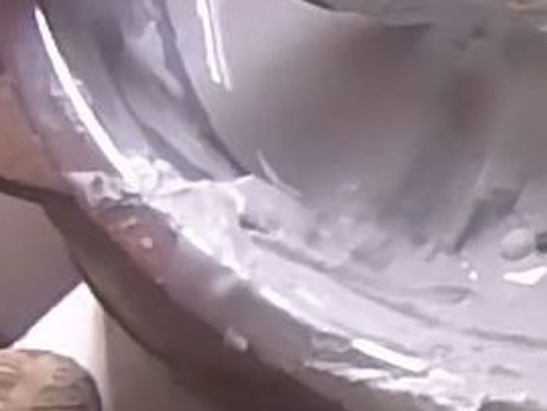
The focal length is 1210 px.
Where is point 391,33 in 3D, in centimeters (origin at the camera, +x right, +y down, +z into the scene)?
(2.4, -3.5, 24.2)

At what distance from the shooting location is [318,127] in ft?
0.799

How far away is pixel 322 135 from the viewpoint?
0.798 feet

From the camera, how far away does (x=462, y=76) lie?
238 mm

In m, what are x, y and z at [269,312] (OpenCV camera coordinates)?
(0.000, 0.016, 0.187)

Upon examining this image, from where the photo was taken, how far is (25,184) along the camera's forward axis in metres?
0.351

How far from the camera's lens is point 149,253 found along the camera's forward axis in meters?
0.194

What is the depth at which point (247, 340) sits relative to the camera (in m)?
0.189

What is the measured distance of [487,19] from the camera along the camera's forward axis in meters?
0.227

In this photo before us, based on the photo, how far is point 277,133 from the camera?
0.799 ft

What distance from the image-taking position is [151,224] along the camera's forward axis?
193 mm
